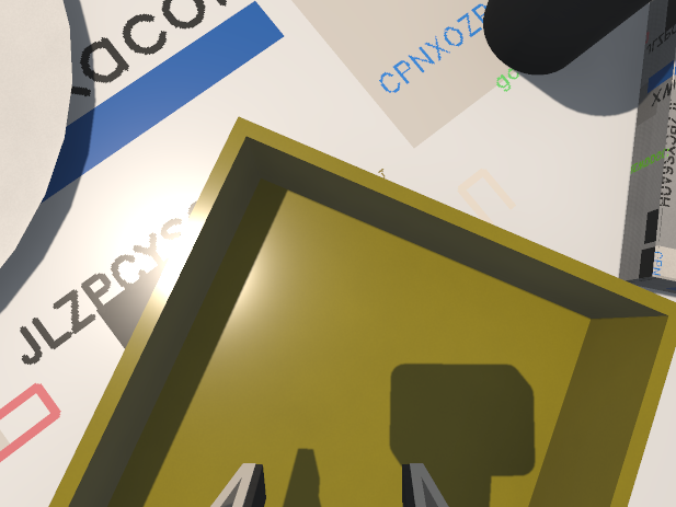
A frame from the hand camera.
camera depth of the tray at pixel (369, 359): 19.5 cm.
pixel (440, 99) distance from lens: 21.7 cm.
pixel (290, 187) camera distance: 19.9 cm.
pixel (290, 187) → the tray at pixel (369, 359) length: 7.6 cm.
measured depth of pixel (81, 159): 20.5 cm.
